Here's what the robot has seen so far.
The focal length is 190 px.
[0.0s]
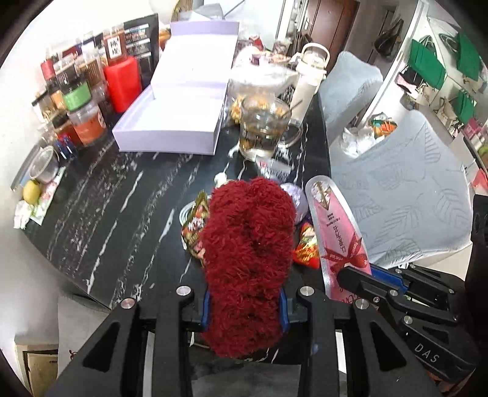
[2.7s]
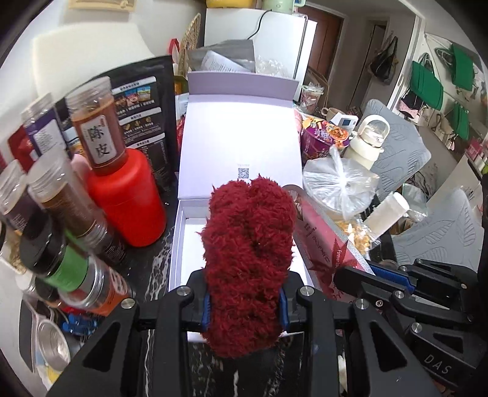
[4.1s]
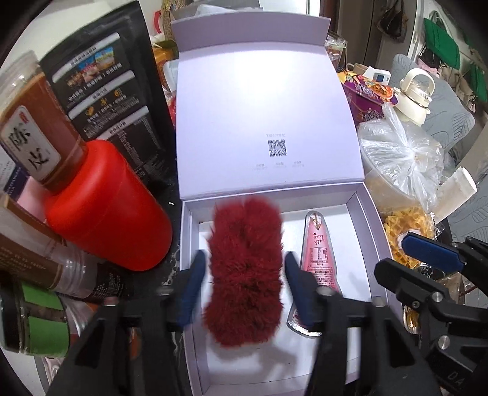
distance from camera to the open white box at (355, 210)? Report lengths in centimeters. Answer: 22.0 centimetres
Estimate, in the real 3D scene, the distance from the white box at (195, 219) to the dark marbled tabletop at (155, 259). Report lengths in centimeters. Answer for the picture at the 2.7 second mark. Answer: 10.5 centimetres
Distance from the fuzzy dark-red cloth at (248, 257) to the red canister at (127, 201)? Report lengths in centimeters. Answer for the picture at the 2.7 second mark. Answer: 20.8 centimetres
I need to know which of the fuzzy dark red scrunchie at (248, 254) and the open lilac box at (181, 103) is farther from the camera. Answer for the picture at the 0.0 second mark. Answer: the open lilac box
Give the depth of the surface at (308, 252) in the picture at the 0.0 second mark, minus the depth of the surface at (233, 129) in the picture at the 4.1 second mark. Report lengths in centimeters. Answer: 5.7 centimetres
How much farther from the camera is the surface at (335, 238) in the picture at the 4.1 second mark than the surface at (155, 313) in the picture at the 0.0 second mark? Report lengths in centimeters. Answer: 15.7 centimetres
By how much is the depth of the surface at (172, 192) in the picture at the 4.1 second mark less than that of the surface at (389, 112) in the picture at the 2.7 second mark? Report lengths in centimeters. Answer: 27.0 centimetres
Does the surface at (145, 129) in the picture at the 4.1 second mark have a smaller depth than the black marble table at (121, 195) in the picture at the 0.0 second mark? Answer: yes
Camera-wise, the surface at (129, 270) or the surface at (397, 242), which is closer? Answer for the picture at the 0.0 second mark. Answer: the surface at (129, 270)
